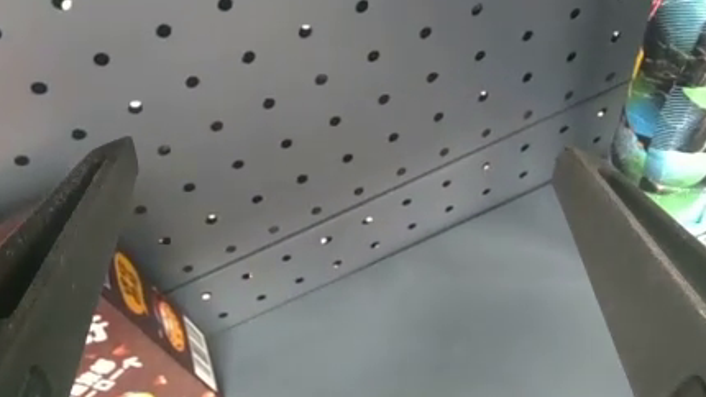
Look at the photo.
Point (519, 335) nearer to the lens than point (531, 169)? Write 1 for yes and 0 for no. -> 1
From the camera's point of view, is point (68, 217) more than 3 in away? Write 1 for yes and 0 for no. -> 1
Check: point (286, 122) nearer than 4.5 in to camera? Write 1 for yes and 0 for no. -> 0
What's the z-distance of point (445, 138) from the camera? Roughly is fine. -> approx. 12 in
